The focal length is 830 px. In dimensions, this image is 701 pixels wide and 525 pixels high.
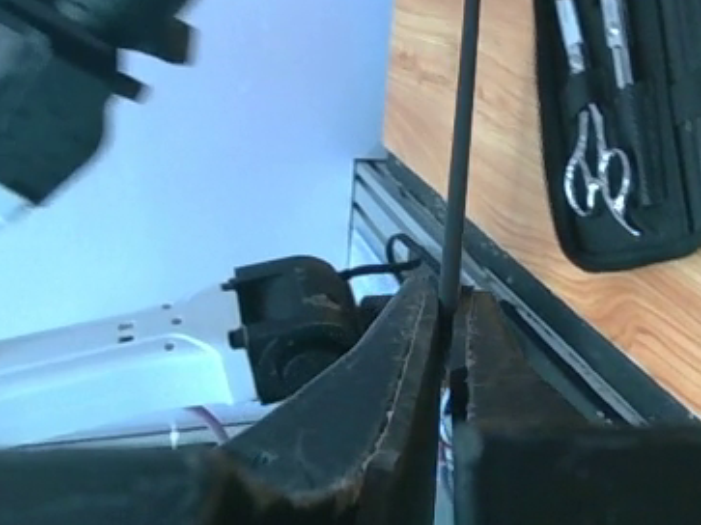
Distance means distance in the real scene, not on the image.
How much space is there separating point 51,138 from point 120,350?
161 mm

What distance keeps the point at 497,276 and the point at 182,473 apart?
0.50 m

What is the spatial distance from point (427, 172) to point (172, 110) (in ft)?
0.91

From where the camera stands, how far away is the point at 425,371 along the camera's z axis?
0.10 meters

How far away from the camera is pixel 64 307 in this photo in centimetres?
84.2

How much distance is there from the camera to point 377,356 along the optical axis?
0.348 ft

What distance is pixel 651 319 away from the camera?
358 millimetres

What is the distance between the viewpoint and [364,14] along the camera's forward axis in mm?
792

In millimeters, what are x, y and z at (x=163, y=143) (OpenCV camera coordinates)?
(-170, -112, 802)

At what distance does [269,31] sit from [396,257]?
251 mm

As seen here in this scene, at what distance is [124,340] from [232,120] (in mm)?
342

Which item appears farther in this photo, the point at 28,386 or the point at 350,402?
the point at 28,386

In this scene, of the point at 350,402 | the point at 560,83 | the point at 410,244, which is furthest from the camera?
the point at 410,244

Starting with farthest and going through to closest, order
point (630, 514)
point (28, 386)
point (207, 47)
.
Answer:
point (207, 47) > point (28, 386) > point (630, 514)

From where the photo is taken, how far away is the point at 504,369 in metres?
0.10

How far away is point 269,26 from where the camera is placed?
78.0 cm

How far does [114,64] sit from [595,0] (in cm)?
22.1

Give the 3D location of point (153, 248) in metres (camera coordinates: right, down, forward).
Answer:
(-0.185, -0.016, 0.838)

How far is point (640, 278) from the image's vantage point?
36.6 centimetres

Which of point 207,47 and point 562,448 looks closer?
point 562,448

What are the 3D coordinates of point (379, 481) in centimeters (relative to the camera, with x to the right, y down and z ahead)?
(0.2, 1.6, 6.2)

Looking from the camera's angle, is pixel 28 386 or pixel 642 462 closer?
pixel 642 462

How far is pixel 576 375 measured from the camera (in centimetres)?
42.9
